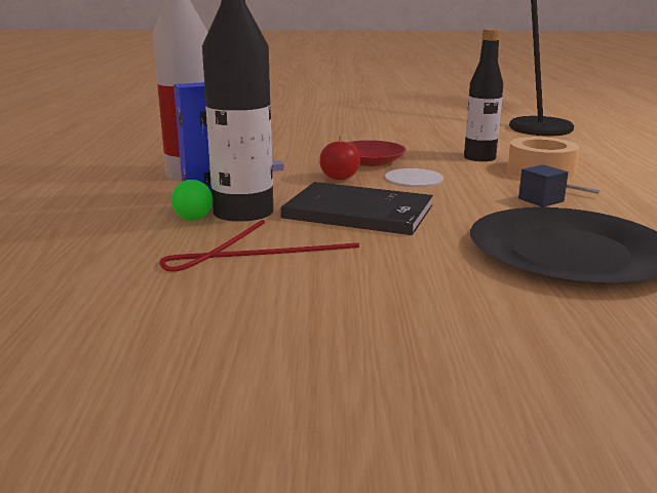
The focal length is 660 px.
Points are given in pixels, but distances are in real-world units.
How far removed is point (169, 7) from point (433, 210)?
1.685ft

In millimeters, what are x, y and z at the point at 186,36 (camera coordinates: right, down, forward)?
(-220, -325, 1020)

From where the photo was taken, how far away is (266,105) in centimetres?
88.8

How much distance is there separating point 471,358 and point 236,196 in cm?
44.0

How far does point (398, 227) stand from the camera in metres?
0.879

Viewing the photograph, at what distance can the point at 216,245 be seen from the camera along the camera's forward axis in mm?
841

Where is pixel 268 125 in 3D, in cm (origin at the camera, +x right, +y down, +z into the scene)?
(-8.2, -16.5, 90.3)

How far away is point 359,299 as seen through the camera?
27.74 inches

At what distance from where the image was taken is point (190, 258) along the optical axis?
801 millimetres

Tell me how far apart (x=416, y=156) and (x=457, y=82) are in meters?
0.953

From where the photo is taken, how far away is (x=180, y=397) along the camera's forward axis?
54.0 cm

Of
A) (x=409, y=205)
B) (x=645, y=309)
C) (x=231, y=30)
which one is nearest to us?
(x=645, y=309)

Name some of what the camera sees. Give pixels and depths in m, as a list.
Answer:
- bottle [485,102]: 1.181 m
- book [358,207]: 0.928 m

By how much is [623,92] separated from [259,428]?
179.9cm

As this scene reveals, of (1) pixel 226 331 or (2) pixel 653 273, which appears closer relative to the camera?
(1) pixel 226 331

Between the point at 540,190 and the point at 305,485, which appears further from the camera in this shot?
the point at 540,190

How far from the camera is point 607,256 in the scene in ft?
2.638

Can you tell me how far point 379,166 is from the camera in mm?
1187
